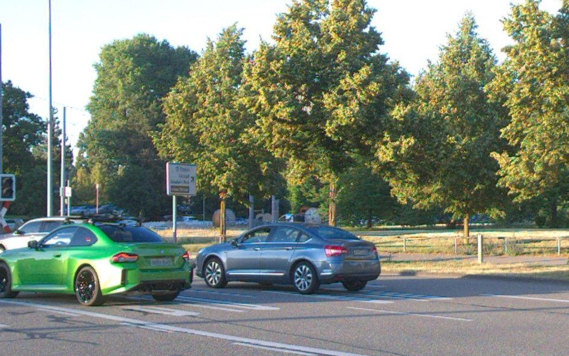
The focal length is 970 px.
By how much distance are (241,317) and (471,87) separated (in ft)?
82.3

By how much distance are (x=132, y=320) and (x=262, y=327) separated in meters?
2.22

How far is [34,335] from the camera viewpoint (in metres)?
13.2

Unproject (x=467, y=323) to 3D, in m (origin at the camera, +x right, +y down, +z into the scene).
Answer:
(2.75, 2.09, 14.44)

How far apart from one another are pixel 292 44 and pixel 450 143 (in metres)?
6.17

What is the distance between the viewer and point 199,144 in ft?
158

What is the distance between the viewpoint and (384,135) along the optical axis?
3283 cm

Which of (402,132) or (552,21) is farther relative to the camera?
(402,132)

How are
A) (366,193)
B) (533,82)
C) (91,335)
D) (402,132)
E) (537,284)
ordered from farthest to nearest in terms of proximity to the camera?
(366,193) > (402,132) > (533,82) > (537,284) > (91,335)

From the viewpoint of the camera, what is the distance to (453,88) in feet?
128

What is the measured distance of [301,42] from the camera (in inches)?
1281

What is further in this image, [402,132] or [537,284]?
[402,132]

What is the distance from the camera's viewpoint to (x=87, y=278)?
698 inches

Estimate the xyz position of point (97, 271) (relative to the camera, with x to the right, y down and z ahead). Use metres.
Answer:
(-3.25, 1.57, 17.54)

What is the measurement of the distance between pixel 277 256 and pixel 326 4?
15125mm

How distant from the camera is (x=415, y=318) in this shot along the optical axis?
1517cm

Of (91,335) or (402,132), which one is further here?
(402,132)

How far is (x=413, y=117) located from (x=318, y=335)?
20256 millimetres

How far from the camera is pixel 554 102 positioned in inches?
1011

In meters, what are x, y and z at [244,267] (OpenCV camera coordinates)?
(-0.88, 1.90, 21.95)

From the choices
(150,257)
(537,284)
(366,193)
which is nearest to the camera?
(150,257)

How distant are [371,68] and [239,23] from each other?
15721 mm

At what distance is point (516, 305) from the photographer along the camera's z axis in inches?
698
